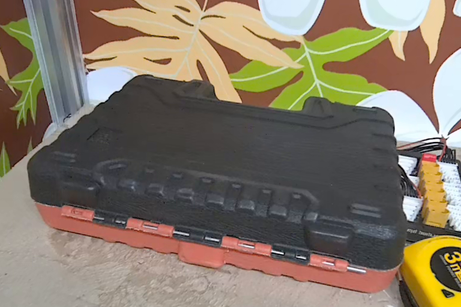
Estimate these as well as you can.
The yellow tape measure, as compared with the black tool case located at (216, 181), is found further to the right in the image.
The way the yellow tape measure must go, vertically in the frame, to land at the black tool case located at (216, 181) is up.
